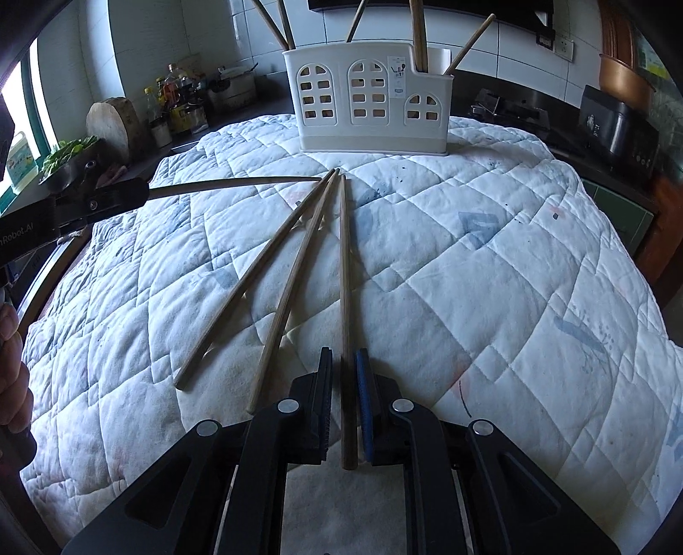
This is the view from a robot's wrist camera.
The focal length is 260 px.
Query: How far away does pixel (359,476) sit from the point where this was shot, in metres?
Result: ~0.094 metres.
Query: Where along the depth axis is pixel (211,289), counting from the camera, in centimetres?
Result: ~16.9 centimetres.
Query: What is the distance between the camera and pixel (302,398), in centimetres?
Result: ~8.5 centimetres.
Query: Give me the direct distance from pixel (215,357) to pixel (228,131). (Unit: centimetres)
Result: ~55.6 centimetres.
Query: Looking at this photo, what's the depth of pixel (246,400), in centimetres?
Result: ~11.9 centimetres.
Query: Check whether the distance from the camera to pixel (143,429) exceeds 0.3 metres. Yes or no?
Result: No.
